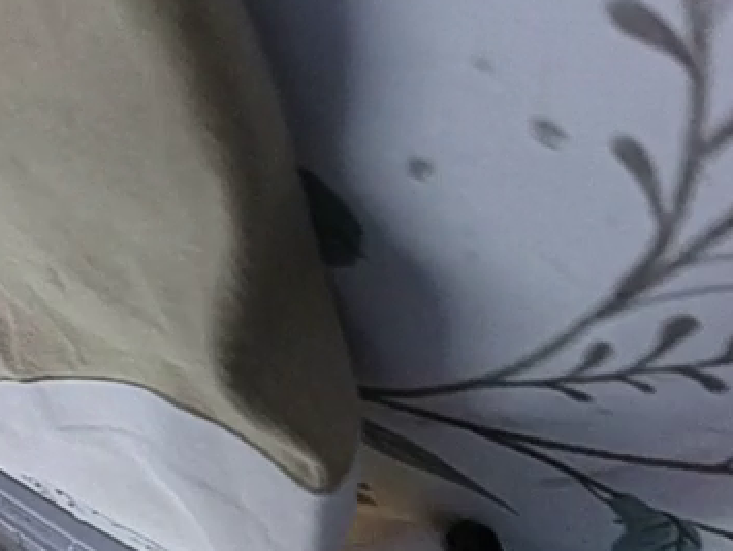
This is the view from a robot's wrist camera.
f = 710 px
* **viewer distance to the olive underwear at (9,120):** 0.070 metres
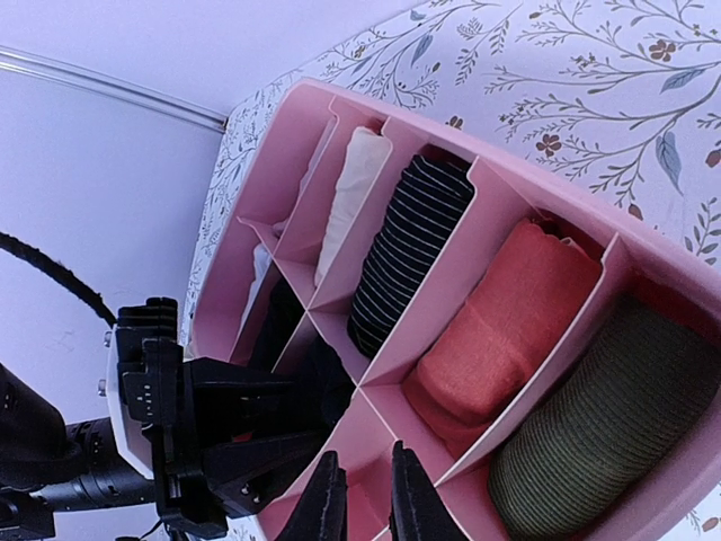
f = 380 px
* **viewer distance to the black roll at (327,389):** 0.196 metres
